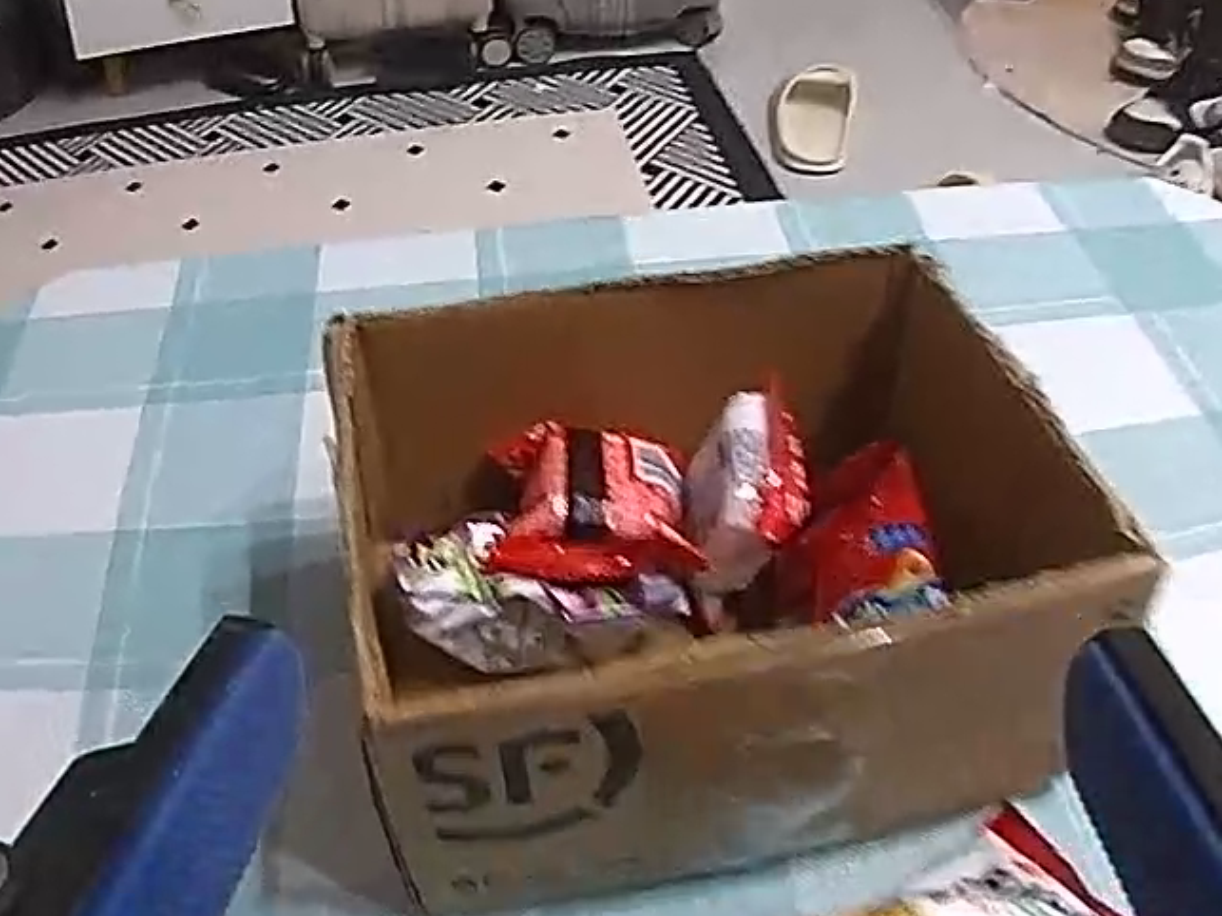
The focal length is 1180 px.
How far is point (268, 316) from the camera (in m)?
0.599
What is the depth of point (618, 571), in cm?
39.5
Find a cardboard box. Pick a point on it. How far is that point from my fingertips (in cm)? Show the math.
Where the fingertips would meet: at (672, 642), depth ≈ 13.1 cm
Cardboard box: at (753, 745), depth ≈ 33.2 cm
Ahead = object depth - fingertip depth = 33.2 - 13.1 = 20.1 cm
Right of the fingertips ≈ 2.4 cm
Down from the fingertips ≈ 8.6 cm
Straight-line distance = sqrt(ahead^2 + right^2 + down^2) = sqrt(20.1^2 + 2.4^2 + 8.6^2) = 22.0 cm
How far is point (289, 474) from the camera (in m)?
0.511
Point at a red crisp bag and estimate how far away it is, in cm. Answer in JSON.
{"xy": [605, 496], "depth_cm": 41.3}
